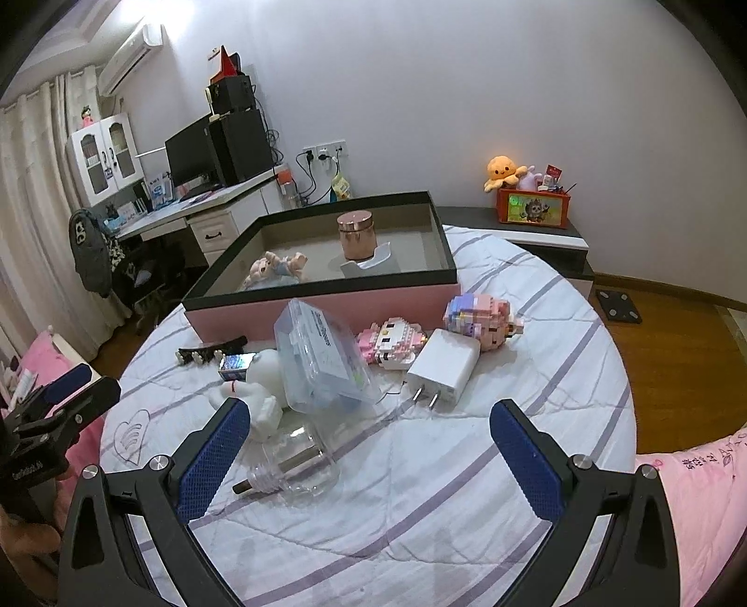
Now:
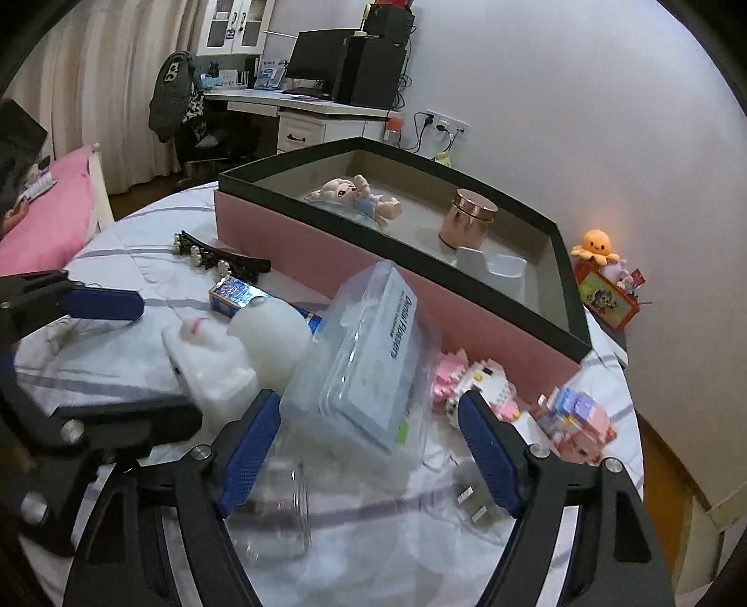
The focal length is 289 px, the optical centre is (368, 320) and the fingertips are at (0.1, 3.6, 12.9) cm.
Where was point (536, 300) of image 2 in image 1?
[423, 258]
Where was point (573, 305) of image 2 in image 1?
[445, 245]
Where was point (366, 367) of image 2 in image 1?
[319, 353]
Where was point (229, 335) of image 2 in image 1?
[250, 383]
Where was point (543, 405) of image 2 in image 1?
[444, 318]
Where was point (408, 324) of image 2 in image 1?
[325, 326]
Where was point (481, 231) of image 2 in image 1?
[370, 235]
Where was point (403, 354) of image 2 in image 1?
[333, 342]
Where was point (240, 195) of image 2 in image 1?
[201, 307]
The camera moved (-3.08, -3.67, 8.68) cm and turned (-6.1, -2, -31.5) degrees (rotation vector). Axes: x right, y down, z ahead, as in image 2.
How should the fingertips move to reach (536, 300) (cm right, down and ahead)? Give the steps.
Match in image 1: (423, 258)
Lens distortion: too large to triangulate
Estimated depth ≈ 24.9 cm
Right of the camera ≈ 16.6 cm
Down from the camera ≈ -1.9 cm
From the fingertips = (right, down, depth) − fingertips = (16.6, -1.9, 24.9) − (0.1, 3.6, 12.9) = (16.5, -5.5, 12.0) cm
Would closing now pinch that exact spot? no
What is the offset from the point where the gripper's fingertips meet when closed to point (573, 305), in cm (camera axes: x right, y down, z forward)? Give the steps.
Match in image 1: (445, 245)
Lens distortion: too large to triangulate
Estimated depth ≈ 17.1 cm
Right of the camera ≈ 15.0 cm
Down from the camera ≈ -1.1 cm
From the fingertips = (right, down, depth) − fingertips = (15.0, -1.1, 17.1) − (0.1, 3.6, 12.9) = (14.9, -4.7, 4.2) cm
Would closing now pinch that exact spot? no
